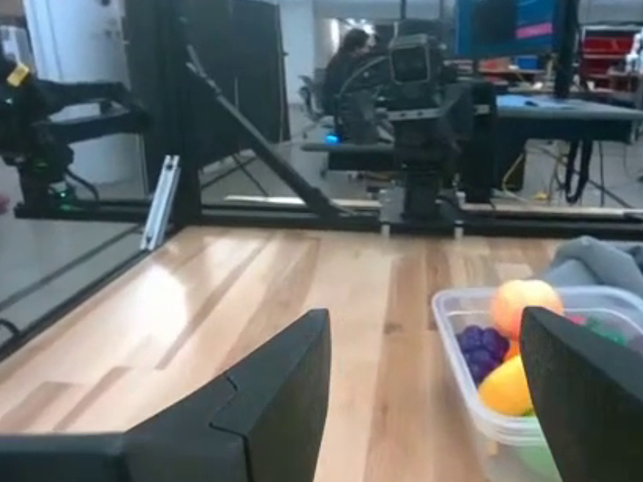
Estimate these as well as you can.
### Is the surface at 243,215 more than 140 cm from where the picture was taken?
no

### How far does the surface at 589,260 sit from the surface at 232,284?
I get 39.0 cm.

### From where this photo was taken, how far away is the surface at 232,284?
Estimated at 60.2 cm.

### Tell me the distance from the camera to the surface at 581,381.
Roughly 7.5 cm.

### Tell me which of the surface at 615,16 and the surface at 589,260 is more distant from the lens.
The surface at 615,16 is further away.

